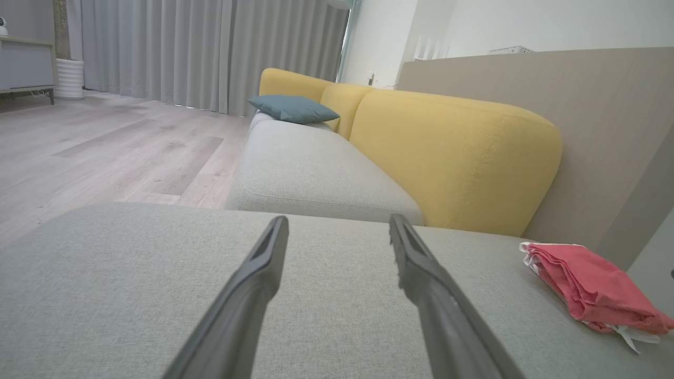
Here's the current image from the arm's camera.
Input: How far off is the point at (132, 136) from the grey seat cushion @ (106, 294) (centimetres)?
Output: It's about 205.8 centimetres.
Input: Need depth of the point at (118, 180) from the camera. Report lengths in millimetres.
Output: 1188 millimetres.
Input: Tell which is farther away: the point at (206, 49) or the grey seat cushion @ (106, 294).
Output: Probably the point at (206, 49).
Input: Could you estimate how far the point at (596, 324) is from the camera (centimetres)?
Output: Roughly 34.2 centimetres from the viewpoint.
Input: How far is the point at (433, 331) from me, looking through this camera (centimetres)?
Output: 6.7 centimetres.
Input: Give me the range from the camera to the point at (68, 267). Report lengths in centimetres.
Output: It's about 26.5 centimetres away.
